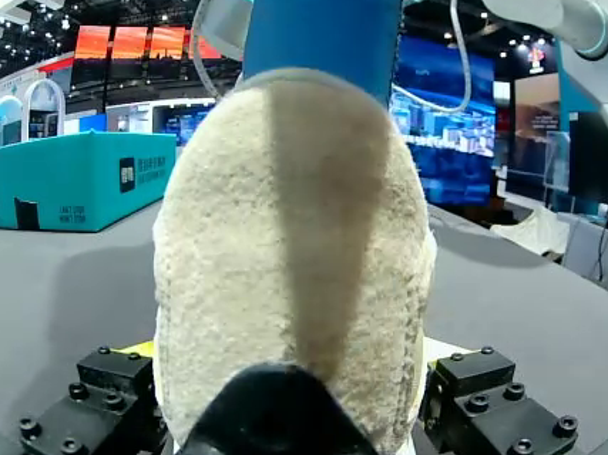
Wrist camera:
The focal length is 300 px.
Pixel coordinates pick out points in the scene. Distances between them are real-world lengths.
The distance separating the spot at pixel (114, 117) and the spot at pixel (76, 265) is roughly 5.57 meters.
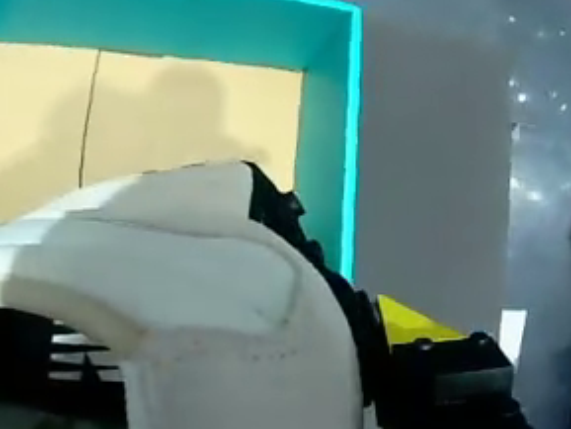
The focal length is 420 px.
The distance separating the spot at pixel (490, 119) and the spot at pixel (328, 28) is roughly 0.28 meters.
